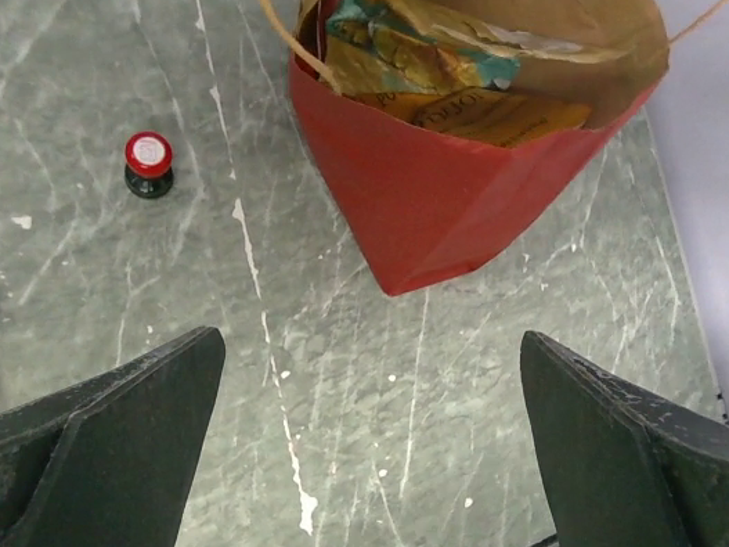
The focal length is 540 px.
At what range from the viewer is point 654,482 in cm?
7.0

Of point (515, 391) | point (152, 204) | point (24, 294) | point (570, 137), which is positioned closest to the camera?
point (570, 137)

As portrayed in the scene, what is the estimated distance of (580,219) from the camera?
68.9cm

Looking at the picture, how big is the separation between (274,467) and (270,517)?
4.4 cm

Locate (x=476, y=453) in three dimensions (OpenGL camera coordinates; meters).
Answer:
(0.123, -0.197, -0.586)

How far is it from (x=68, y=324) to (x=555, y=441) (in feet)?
1.498

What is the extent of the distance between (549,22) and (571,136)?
0.687 ft

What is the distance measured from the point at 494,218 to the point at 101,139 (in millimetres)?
357

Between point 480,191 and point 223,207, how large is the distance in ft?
0.859

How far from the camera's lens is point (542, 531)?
23.73 inches

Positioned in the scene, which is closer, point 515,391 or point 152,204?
point 152,204

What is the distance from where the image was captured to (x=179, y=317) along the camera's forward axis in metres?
0.499

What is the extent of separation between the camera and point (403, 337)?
575mm

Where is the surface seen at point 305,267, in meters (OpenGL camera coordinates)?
(-0.059, 0.006, -0.548)

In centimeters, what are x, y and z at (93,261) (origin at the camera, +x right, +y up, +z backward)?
(-23.5, 1.1, -48.0)

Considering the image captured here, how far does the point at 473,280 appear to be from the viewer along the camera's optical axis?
0.617 m

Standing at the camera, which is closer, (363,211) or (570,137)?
(570,137)

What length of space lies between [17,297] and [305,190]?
269 mm

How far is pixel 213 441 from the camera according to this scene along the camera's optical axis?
0.494 meters

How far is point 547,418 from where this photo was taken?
0.392 feet

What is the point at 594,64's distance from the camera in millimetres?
470

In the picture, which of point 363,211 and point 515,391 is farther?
point 515,391

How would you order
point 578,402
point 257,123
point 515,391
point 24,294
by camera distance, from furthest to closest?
point 515,391
point 257,123
point 24,294
point 578,402
